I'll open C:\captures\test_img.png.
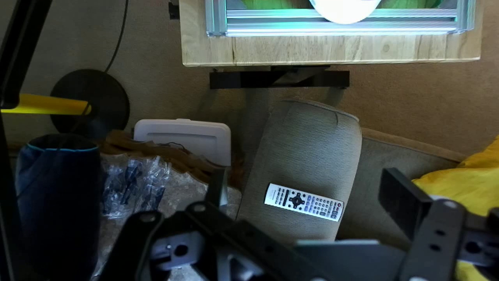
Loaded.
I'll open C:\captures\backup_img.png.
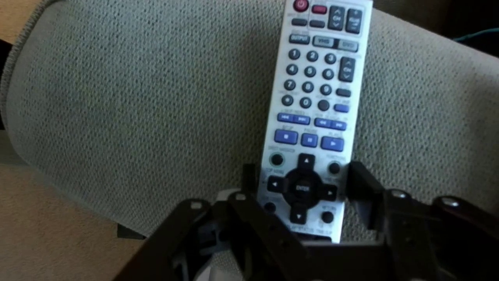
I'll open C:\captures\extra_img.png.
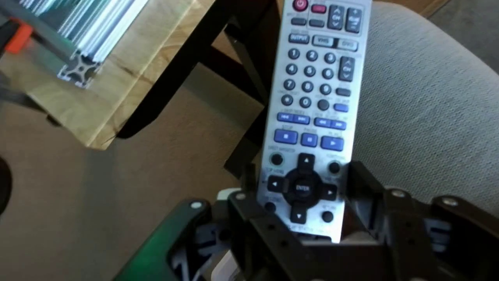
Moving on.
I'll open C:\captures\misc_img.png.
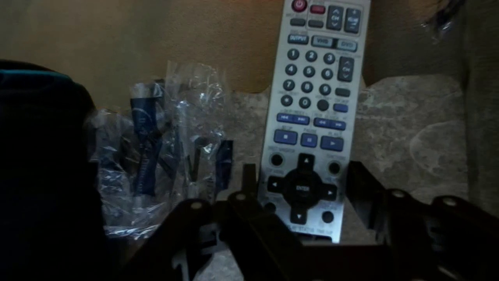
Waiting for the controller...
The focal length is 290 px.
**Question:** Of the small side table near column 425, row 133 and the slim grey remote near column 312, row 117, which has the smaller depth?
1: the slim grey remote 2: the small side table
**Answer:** 1

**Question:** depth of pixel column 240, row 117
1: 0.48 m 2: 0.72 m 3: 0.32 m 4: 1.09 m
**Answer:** 3

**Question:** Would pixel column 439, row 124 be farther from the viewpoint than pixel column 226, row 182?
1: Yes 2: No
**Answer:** 2

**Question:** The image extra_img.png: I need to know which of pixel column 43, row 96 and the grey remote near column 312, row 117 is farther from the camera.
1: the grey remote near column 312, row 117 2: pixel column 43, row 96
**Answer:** 2

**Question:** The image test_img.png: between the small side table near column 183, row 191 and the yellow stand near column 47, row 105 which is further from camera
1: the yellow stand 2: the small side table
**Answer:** 1

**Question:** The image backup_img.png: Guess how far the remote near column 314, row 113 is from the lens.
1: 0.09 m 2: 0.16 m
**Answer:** 2

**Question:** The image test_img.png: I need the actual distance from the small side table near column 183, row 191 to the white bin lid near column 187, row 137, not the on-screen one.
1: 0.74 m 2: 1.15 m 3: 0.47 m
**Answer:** 3

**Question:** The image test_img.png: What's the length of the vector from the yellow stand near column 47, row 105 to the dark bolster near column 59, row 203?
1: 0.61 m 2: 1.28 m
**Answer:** 1

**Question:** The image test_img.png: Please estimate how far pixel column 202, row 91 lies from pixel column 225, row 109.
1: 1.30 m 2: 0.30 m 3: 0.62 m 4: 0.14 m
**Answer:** 4

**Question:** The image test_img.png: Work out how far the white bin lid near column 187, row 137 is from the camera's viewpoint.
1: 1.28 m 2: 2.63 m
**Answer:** 1

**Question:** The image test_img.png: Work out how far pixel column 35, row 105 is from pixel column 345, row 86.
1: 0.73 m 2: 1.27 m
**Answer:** 2

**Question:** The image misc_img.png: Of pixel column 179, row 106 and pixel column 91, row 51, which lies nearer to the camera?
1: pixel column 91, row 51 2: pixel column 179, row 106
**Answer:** 2

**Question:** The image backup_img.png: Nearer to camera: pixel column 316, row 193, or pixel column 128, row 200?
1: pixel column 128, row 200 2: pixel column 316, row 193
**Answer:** 2

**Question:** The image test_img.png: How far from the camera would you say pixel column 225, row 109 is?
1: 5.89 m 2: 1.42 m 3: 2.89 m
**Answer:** 2

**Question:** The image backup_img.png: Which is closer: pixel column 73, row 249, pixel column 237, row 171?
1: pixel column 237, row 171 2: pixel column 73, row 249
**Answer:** 1

